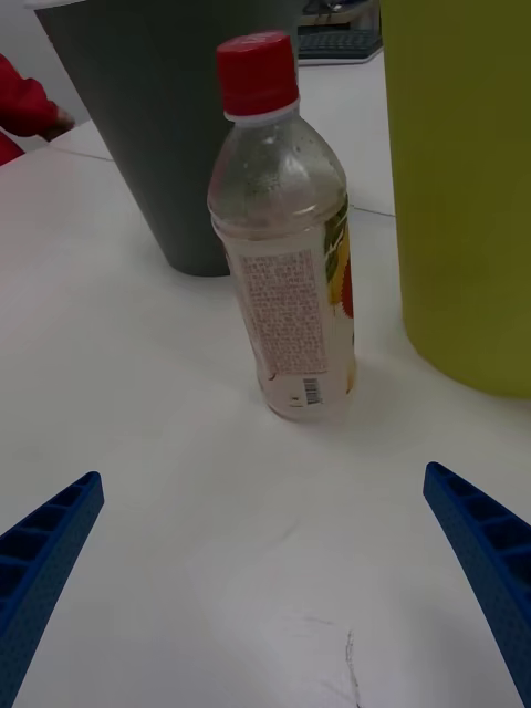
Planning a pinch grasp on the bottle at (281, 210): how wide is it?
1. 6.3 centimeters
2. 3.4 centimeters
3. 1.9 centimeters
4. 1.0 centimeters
1. 6.3 centimeters
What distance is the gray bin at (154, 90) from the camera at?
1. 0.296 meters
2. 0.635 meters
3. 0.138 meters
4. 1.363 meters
1. 0.296 meters
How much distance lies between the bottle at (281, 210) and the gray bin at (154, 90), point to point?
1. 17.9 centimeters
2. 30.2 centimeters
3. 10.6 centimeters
1. 17.9 centimeters
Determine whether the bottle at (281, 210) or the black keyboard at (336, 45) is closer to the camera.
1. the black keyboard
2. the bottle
2. the bottle
